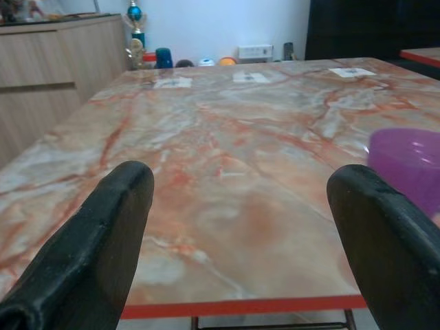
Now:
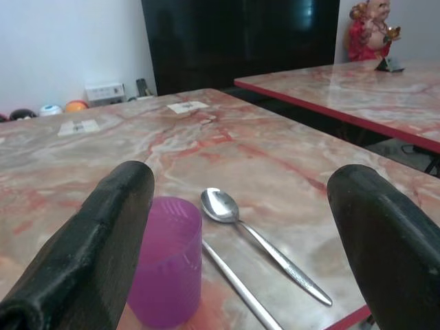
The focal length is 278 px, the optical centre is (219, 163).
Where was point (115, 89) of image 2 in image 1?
[264, 49]
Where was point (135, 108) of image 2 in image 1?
[296, 68]
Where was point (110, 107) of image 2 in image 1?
[270, 65]
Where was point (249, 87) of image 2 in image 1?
[423, 60]
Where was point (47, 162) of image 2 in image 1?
[235, 100]
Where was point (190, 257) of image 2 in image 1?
out of view
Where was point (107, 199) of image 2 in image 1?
on the gripper
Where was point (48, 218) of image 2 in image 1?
[257, 141]
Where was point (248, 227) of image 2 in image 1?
out of view
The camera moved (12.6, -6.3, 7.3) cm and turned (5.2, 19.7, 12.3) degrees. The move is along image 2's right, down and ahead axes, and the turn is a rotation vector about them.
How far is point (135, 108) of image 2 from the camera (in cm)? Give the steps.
Match in image 1: (296, 68)
Lens distortion: small
Without the rotation = (296, 68) rotated by (-5.2, -19.7, -12.3) degrees = (180, 94)
Parallax in x = 180 − 135 = 45 px
Pixels from centre = 180 − 219 = -39 px
Depth = (focal length × move right − pixels from centre × move ahead) ÷ parallax = (278 × 12.6 − (-39) × 7.3) ÷ 45 = (3502.8 − (-284.7)) ÷ 45 = 3787.5 ÷ 45 = 84.2 cm
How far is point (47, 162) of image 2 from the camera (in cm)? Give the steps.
Match in image 1: (235, 100)
Lens distortion: small
Without the rotation = (235, 100) rotated by (-5.2, -19.7, -12.3) degrees = (127, 132)
Parallax in x = 127 − 47 = 80 px
Pixels from centre = 127 − 219 = -92 px
Depth = (focal length × move right − pixels from centre × move ahead) ÷ parallax = (278 × 12.6 − (-92) × 7.3) ÷ 80 = (3502.8 − (-671.6)) ÷ 80 = 4174.4 ÷ 80 = 52.2 cm
